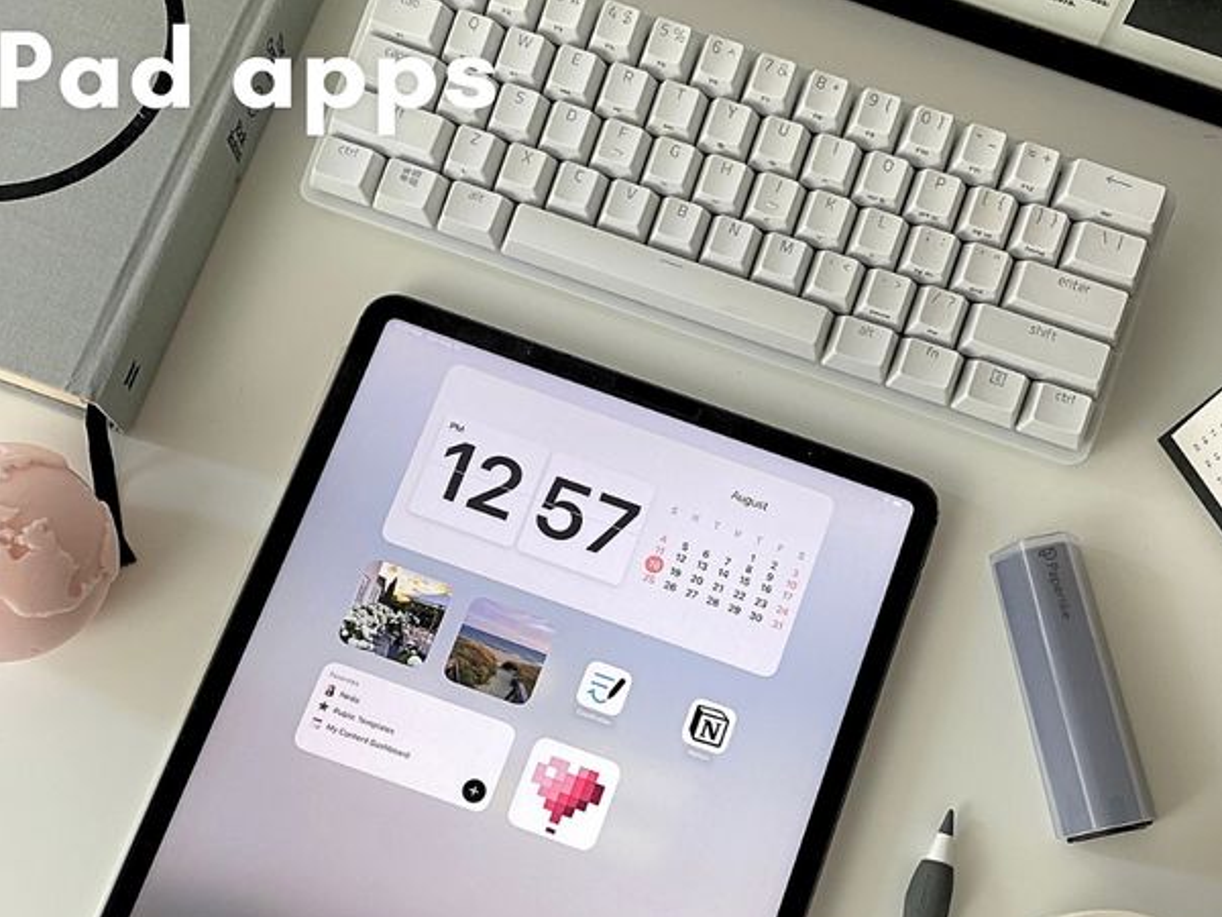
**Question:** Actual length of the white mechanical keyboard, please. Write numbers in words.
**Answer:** twenty-six centimetres

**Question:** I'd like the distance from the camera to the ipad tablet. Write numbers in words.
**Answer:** eighty centimetres

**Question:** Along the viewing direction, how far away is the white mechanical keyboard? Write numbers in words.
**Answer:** eighty-three centimetres

